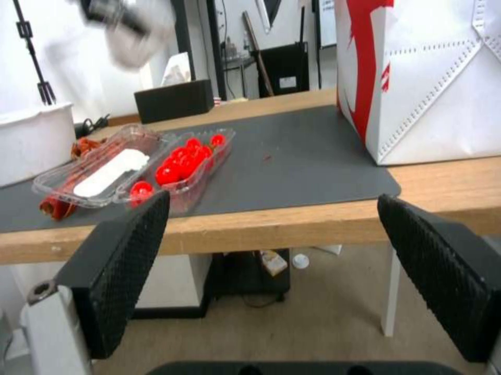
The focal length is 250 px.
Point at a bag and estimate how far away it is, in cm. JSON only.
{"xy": [420, 60], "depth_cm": 25.9}
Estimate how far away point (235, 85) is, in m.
1.90
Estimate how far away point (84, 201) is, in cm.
30.0
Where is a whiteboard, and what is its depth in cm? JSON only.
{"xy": [329, 37], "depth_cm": 238.3}
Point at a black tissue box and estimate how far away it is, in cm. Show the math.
Pixel: (190, 98)
Edges: (137, 108), (212, 94)
Size in pixels = sqrt((212 - 137)**2 + (108 - 94)**2) = 76 px
True size ~ 24.2 cm
Distance = focal length * true size / size in pixels = 250 * 24.2 / 76 = 79.6 cm
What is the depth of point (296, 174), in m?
0.33
